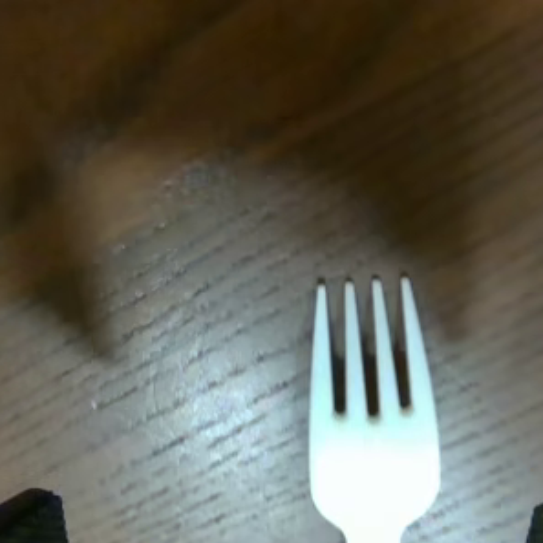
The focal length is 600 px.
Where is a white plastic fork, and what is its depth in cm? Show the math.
Location: (372, 450)
Endpoints: (309, 468), (439, 468)
Span in pixels = 439 - 309 = 130 px
True span: about 2.6 cm
Depth = focal length * true span / span in pixels = 600 * 2.6 / 130 = 12.0 cm
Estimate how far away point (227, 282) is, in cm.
11.0
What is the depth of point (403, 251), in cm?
10.8
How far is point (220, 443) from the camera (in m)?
0.12
